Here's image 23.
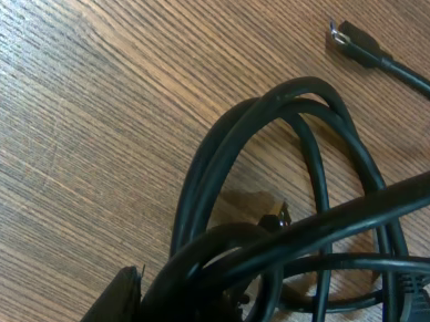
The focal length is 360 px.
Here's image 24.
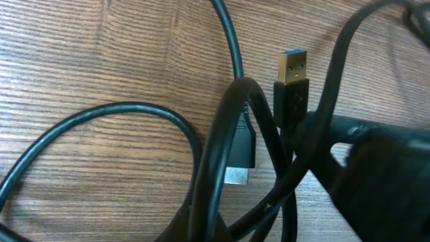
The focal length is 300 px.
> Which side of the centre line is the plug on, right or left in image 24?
right
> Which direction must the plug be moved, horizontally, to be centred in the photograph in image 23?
left
